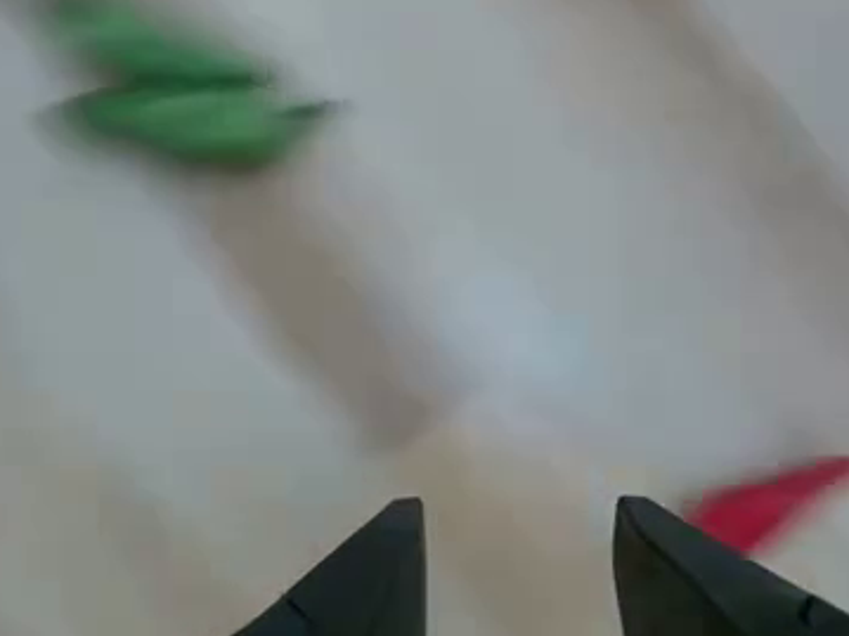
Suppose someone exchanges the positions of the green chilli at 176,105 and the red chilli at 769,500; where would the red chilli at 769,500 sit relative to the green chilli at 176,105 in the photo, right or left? Left
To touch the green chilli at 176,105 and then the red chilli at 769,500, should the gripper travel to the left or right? Right
